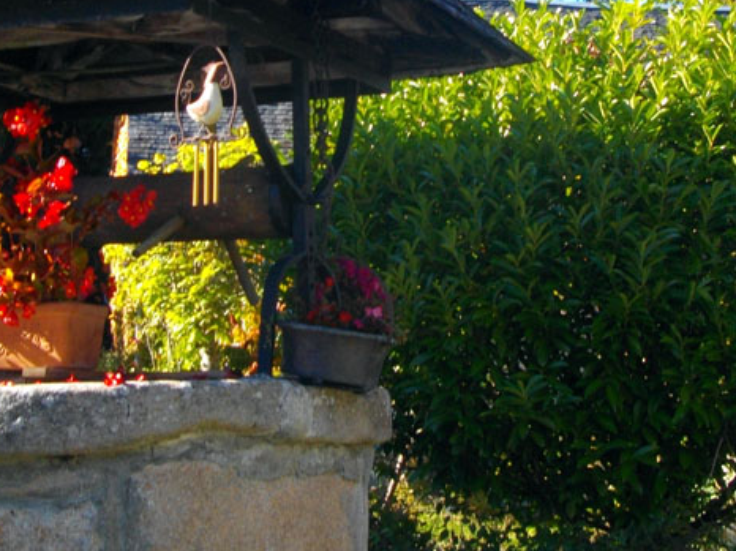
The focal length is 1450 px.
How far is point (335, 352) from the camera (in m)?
3.587
